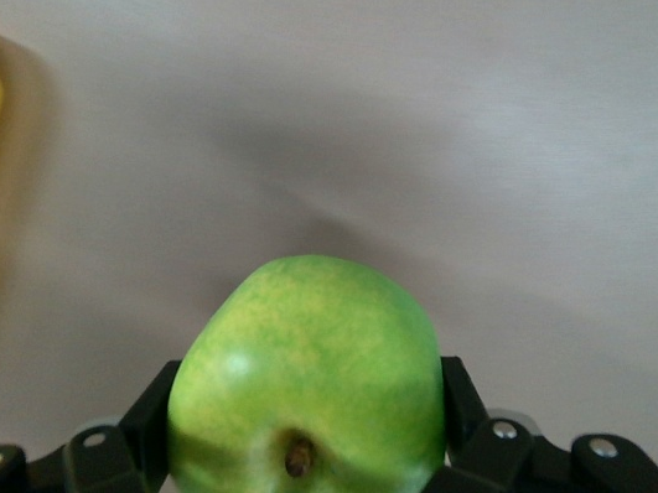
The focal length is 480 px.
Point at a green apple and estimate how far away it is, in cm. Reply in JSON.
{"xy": [309, 384], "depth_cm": 11.3}
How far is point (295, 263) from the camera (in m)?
0.137
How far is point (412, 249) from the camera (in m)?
0.246
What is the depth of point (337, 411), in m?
0.113
